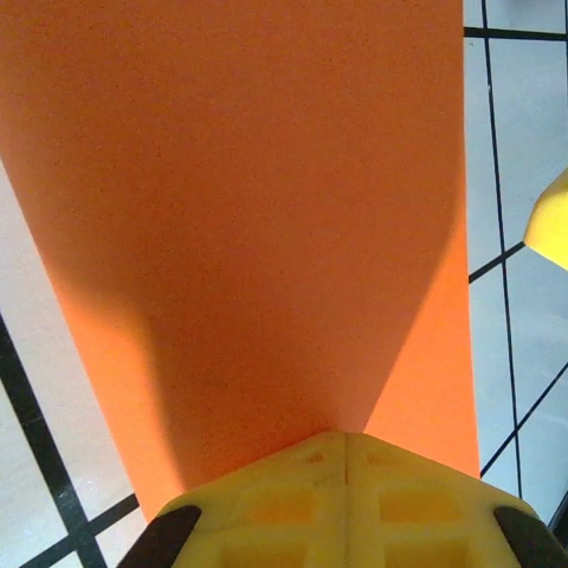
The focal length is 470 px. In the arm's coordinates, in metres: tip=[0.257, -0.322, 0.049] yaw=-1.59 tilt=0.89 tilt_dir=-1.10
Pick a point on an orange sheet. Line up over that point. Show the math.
Orange sheet: at (237, 172)
Going straight down, the gripper lands at: (227, 410)
Gap right in the image ≈ -0.018 m, ignoring height (the point only appears right of the landing spot because of the viewpoint)
Gap up in the image ≈ 0.056 m
Image right, in the arm's axes = (cos(yaw), sin(yaw)) = (cos(-1.59), sin(-1.59)) = (-0.019, -1.000)
Image up, in the arm's axes = (-sin(yaw), cos(yaw)) = (1.000, -0.019)
Move = gap right · image right + gap up · image up = -0.018 · (-0.019, -1.000) + 0.056 · (1.000, -0.019) = (0.056, 0.017) m
New position = tip + move = (0.257, -0.322) + (0.056, 0.017) = (0.313, -0.305) m
Length of the move = √(0.056² + 0.017²) = 0.059 m
Lined up to begin with (within 0.02 m)? 0.059 ≥ 0.02, so no
